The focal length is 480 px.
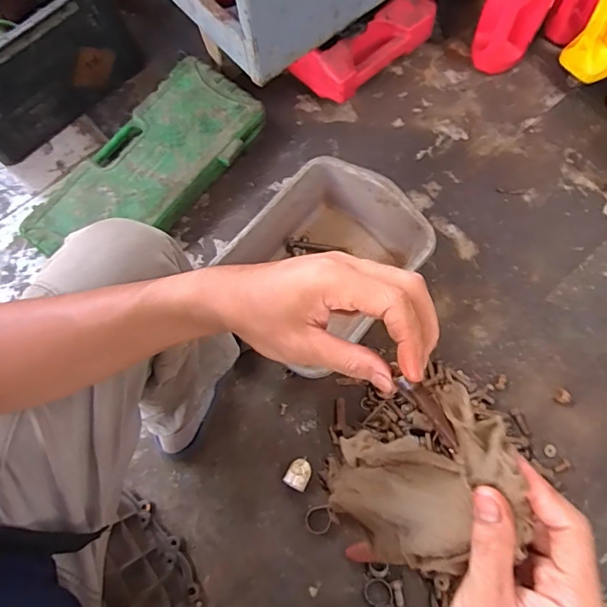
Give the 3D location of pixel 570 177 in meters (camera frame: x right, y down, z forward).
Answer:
(0.516, -0.243, 0.927)

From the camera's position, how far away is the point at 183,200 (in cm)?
90.8

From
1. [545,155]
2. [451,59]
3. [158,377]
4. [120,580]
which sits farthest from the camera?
[451,59]

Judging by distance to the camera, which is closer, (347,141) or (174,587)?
(174,587)

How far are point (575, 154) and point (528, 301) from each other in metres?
0.32

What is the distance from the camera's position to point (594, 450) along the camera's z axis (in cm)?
77.0

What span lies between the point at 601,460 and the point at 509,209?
1.525 feet

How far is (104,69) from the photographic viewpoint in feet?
3.21

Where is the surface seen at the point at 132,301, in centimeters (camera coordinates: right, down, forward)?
(-10.9, -0.1, 30.5)

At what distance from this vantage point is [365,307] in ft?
0.82

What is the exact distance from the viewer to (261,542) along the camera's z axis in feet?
2.44

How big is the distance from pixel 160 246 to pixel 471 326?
0.62 meters

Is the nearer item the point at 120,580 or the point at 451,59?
the point at 120,580

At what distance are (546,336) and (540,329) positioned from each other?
14 mm

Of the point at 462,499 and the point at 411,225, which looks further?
the point at 411,225

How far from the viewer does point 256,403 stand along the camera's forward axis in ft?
2.66

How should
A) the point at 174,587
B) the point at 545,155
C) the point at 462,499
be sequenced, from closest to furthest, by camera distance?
the point at 462,499 < the point at 174,587 < the point at 545,155

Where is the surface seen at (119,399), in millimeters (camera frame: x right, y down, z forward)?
(-154, 81, 401)

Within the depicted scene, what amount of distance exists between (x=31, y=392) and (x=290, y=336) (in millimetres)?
199

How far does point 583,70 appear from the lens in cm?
93.3

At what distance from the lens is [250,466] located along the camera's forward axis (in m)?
0.78

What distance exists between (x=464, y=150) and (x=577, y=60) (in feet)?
0.89

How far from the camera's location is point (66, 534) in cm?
39.0
